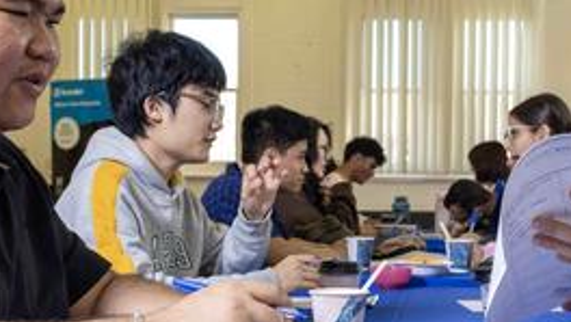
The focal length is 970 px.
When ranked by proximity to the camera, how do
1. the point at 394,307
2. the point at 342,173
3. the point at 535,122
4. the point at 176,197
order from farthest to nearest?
the point at 342,173
the point at 535,122
the point at 176,197
the point at 394,307

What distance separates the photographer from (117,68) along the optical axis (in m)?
2.80

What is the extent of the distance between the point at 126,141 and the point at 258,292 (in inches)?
63.4

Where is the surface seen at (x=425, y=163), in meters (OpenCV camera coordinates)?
(1.19, 0.02, 8.23)

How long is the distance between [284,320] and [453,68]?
724 centimetres

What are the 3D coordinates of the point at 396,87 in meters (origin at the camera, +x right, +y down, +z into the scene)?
(0.95, -0.63, 8.29)

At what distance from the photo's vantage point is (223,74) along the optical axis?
2.82m

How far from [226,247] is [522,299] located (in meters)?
1.94

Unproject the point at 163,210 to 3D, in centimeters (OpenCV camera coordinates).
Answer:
(-32, 13, 265)

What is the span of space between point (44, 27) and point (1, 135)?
245 millimetres

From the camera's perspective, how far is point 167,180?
110 inches

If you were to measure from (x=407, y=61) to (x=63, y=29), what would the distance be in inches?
112

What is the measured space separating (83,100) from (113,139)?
5308mm

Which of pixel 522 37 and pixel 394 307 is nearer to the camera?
pixel 394 307

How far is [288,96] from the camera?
849 centimetres

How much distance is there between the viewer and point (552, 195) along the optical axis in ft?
2.99

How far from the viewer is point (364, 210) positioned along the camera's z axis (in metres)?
8.34

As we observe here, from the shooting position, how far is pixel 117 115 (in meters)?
2.79

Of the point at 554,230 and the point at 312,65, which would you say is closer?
the point at 554,230

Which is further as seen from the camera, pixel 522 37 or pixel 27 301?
pixel 522 37

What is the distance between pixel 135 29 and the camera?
8653mm

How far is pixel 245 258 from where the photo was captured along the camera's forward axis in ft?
9.36

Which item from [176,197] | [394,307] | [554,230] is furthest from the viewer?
[176,197]
